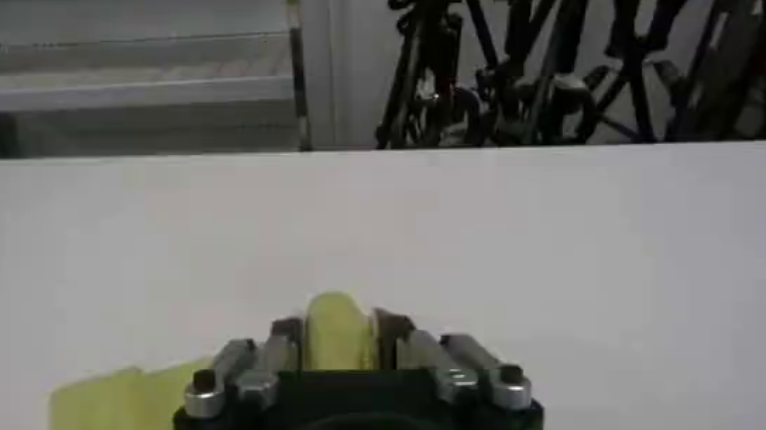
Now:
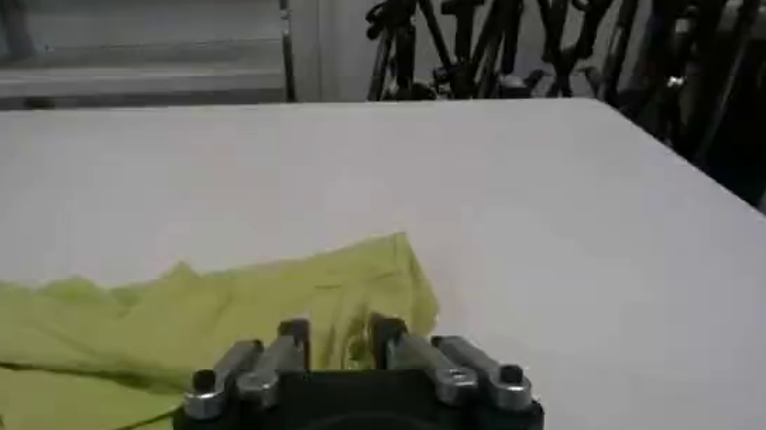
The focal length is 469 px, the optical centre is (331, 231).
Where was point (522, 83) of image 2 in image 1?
[582, 84]
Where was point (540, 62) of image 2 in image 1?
[605, 57]
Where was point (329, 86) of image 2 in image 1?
[339, 86]
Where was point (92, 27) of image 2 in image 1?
[52, 19]
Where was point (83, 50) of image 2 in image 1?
[43, 47]
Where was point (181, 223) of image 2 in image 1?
out of view
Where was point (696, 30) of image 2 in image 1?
out of view
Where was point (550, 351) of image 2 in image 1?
out of view
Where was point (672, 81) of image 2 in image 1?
out of view
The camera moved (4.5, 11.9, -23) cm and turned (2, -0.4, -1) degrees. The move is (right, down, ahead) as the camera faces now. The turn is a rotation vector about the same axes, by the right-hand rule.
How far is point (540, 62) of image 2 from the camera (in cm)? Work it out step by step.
Same point in image 1: (605, 57)
Lens distortion: small
Corrected for the turn = (605, 57) rotated by (-2, 0.4, 1) degrees = (609, 79)
Disparity in x = 609 − 540 = 69 px
Pixels from centre = 609 − 331 = 278 px
Depth = (focal length × move right − pixels from centre × move ahead) / disparity = (469 × 4.5 − 278 × (-23)) / 69 = (2110.5 − (-6394)) / 69 = 8504.5 / 69 = 123.3 cm
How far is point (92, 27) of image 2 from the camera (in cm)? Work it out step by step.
Same point in image 1: (52, 19)
Lens distortion: small
Corrected for the turn = (52, 19) rotated by (-2, 0.4, 1) degrees = (64, 35)
Disparity in x = 64 − 92 = -28 px
Pixels from centre = 64 − 331 = -267 px
Depth = (focal length × move right − pixels from centre × move ahead) / disparity = (469 × 4.5 − (-267) × (-23)) / (-28) = (2110.5 − 6141) / (-28) = -4030.5 / (-28) = 143.9 cm
